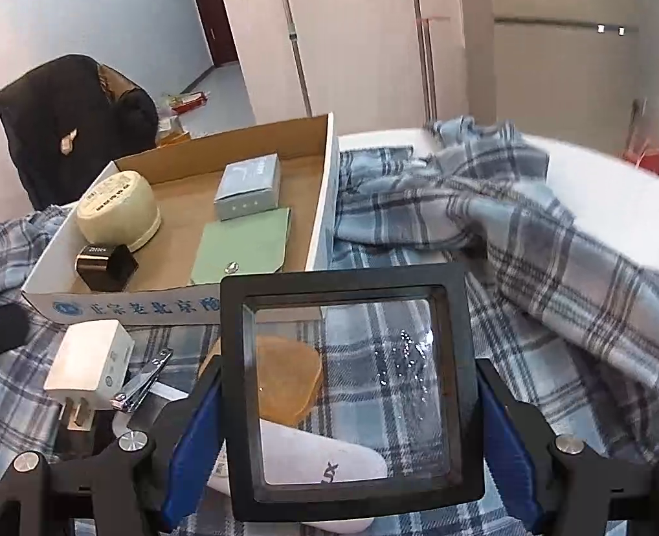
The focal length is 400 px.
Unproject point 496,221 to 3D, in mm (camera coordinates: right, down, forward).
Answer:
(90, -24, 199)

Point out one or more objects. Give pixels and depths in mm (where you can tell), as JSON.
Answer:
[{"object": "cardboard tray", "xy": [330, 190], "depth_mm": 258}, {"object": "black-framed clear case", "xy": [349, 391]}]

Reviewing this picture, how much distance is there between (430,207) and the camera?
9.37 inches

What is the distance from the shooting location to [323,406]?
0.19 meters

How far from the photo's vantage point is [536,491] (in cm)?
6.0

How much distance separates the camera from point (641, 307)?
5.54 inches

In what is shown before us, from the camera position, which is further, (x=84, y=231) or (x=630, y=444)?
(x=84, y=231)

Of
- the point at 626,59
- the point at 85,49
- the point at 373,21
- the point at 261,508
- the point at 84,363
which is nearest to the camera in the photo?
the point at 261,508

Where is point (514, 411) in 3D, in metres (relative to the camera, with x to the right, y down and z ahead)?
(0.043, 0.034, 0.081)

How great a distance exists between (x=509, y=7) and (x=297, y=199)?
1024mm

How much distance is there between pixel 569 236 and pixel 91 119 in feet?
5.00

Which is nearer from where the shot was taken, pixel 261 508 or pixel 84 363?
pixel 261 508

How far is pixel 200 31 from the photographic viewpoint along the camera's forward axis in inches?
143.55

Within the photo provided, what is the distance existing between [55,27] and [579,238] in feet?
9.13

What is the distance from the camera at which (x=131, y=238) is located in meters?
0.30

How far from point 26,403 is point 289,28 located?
1.57 meters

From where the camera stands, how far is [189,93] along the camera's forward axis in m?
3.28

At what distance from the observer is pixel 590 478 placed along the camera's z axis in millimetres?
57
